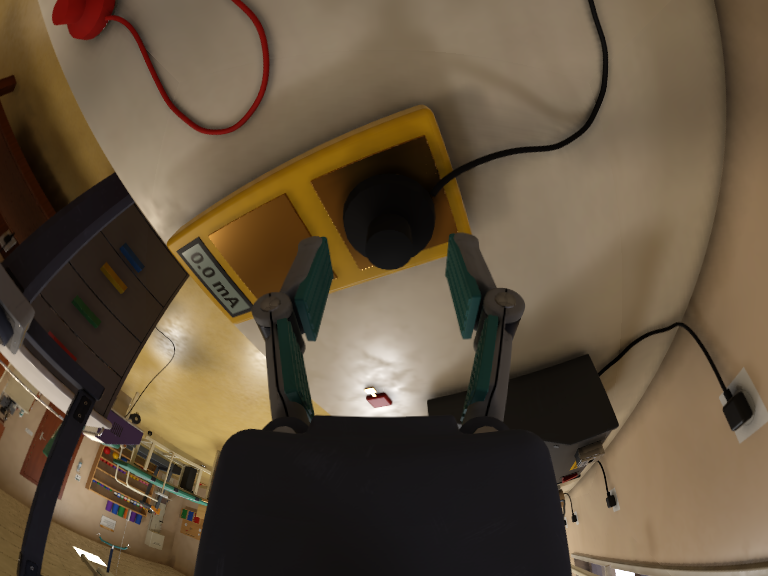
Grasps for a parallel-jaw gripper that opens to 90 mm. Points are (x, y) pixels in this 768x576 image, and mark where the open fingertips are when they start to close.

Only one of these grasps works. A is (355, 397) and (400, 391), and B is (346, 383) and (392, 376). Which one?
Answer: A

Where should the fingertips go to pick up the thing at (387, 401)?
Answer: [[361, 400], [396, 392]]

